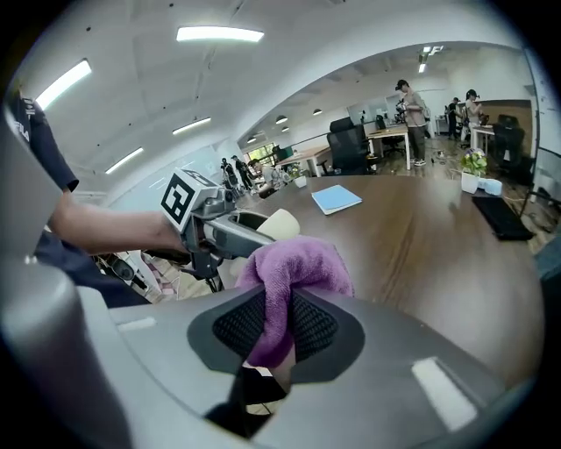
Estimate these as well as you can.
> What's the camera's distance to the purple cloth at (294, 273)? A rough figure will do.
4 inches
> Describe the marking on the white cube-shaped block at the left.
A black-and-white square marker pattern
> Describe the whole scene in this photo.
A gripper holds a soft piece of fabric beside a brown tabletop, with a person's arm and another gripper-like device on the left. On the table are a light blue flat item, a potted plant and a dark flat object. Behind it is a bright, open room with chairs, tables, ceiling lights and several people.
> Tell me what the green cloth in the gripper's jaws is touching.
The cloth in the gripper's jaws is purple, not green, and it is touching the dark pads of the jaws.
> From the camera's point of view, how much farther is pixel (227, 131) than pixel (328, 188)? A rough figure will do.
155 inches
